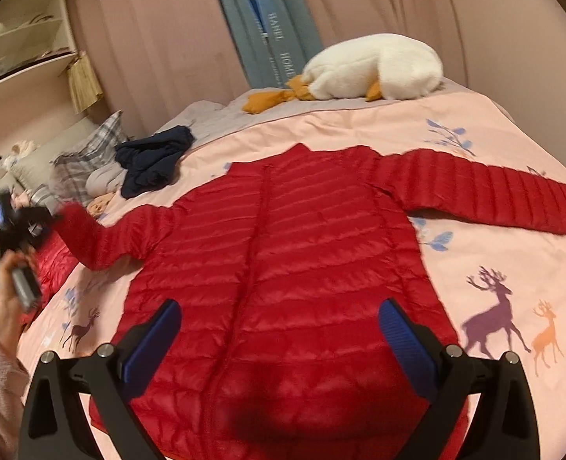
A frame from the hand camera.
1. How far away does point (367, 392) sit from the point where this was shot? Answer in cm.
13.6
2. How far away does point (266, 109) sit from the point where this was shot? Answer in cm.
89.0
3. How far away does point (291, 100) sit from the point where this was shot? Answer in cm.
82.7
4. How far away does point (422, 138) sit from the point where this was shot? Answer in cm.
46.1
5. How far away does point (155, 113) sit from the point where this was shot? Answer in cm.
131.0
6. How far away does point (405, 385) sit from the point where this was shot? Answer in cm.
13.0
